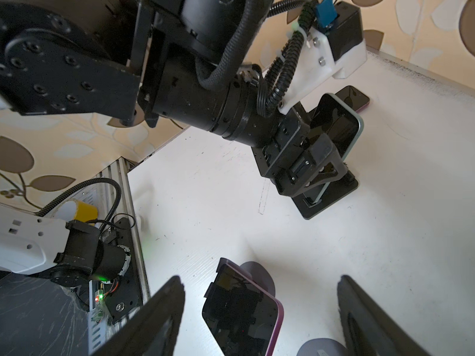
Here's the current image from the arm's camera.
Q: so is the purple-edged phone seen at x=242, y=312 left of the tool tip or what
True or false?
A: True
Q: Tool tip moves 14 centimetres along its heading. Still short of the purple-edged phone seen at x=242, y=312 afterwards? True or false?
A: False
